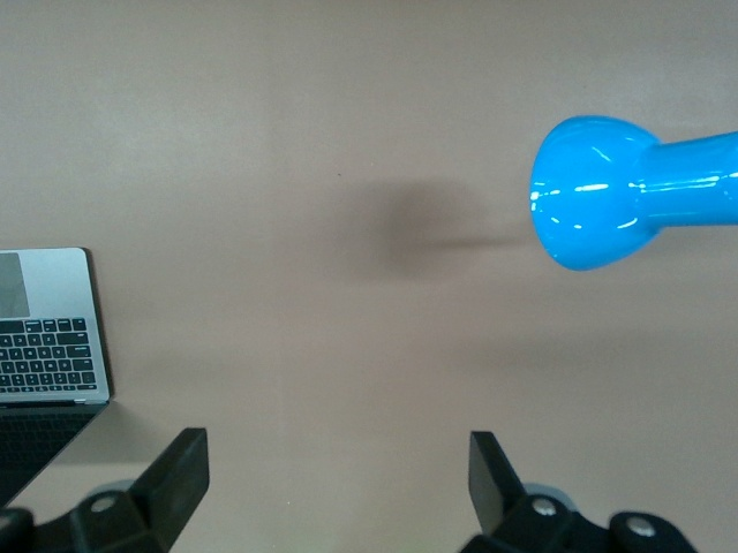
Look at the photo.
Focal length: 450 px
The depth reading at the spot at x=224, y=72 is 21 inches.
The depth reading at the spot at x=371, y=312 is 23 inches.
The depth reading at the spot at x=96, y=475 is 25 inches.
